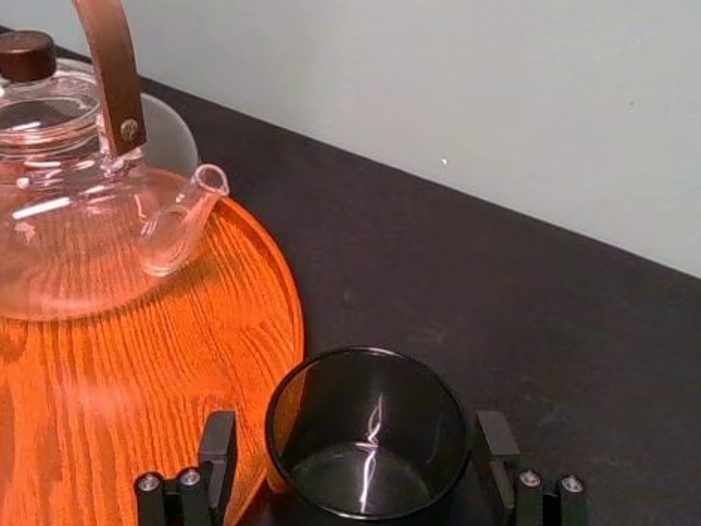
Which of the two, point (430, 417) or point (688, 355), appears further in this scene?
point (688, 355)

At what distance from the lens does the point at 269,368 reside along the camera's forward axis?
0.27m

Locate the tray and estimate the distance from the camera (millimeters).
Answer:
[78,394], 254 millimeters

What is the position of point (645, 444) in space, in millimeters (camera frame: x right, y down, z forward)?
(126, 78, 255)

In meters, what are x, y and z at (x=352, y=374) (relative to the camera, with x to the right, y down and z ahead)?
(0.001, 0.042, 0.220)

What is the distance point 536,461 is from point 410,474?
2.12 inches

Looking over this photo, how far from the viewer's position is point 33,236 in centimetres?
25.3

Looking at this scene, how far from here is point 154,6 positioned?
0.49 metres

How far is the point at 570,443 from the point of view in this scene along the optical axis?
10.00 inches

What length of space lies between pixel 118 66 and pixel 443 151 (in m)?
0.24

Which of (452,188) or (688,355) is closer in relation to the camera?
(688,355)

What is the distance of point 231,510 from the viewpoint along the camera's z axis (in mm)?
212

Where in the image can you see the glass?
(369,401)

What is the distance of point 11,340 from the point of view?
0.28 metres

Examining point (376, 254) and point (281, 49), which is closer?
point (376, 254)

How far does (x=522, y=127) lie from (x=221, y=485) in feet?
0.96

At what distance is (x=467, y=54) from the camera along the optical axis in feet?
1.19

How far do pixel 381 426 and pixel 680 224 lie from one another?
229 mm

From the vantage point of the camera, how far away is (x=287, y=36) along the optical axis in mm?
432
